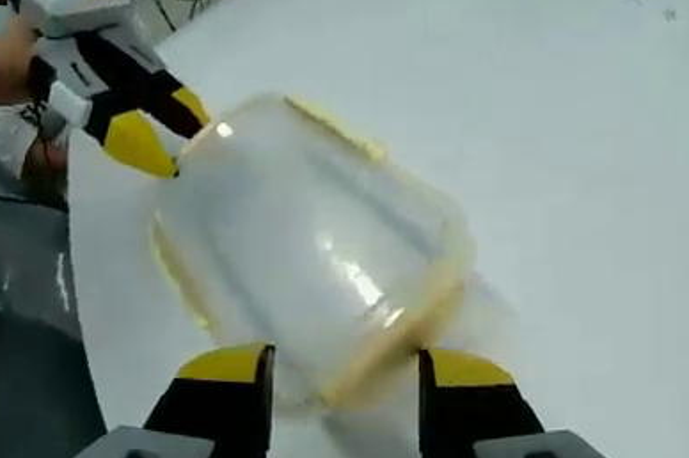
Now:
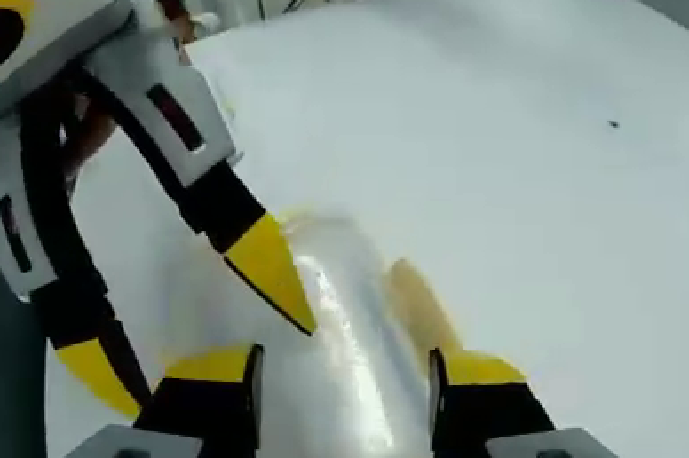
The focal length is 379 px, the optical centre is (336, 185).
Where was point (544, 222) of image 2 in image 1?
[464, 59]
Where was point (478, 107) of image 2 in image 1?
[377, 6]
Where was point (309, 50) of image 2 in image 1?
[224, 33]
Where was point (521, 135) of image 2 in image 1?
[421, 9]
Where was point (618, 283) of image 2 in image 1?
[554, 75]
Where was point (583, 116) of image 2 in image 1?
out of view
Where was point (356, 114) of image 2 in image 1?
[277, 57]
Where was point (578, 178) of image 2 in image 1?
[483, 17]
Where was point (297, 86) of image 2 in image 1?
[223, 62]
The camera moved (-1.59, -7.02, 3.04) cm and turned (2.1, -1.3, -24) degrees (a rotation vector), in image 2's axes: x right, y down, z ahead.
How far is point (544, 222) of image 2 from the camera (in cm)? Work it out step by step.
Match in image 1: (464, 59)
Lens distortion: too large to triangulate
Depth ≈ 25.9 cm
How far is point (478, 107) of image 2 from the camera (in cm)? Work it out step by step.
Match in image 1: (377, 6)
Lens distortion: too large to triangulate
Depth ≈ 36.8 cm
